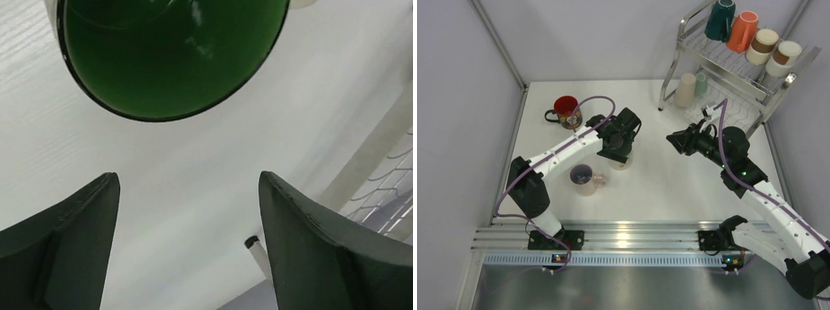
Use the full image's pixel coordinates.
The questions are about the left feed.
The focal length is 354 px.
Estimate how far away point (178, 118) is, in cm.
17.5
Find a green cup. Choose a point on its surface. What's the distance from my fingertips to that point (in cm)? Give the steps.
Where the fingertips would meet: at (187, 179), depth ≈ 14.9 cm
Green cup: at (176, 11), depth ≈ 23.8 cm
Forward = object depth − fingertip depth = 23.8 − 14.9 = 8.9 cm
Right of the fingertips ≈ -0.7 cm
Down from the fingertips ≈ -10.1 cm
Distance = √(forward² + right² + down²) = √(8.9² + (-0.7)² + (-10.1)²) = 13.5 cm
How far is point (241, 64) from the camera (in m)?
0.18
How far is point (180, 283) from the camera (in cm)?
53.4
